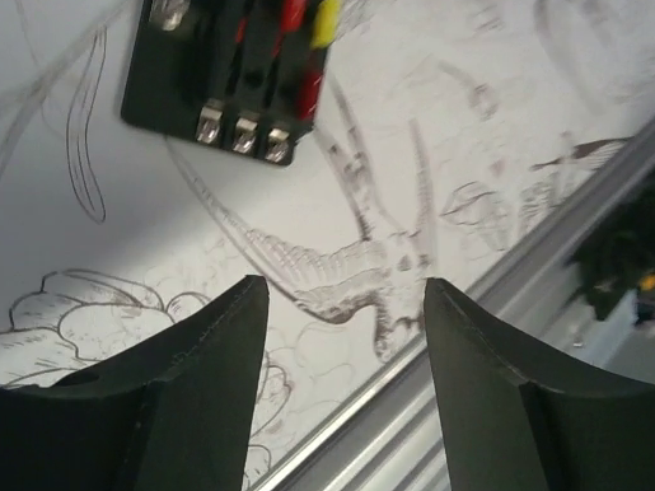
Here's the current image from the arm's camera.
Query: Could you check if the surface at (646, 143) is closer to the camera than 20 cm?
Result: No
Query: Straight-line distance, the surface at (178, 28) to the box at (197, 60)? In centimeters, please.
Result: 1.3 cm
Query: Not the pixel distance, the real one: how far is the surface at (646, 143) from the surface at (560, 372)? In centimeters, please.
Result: 42.9 cm
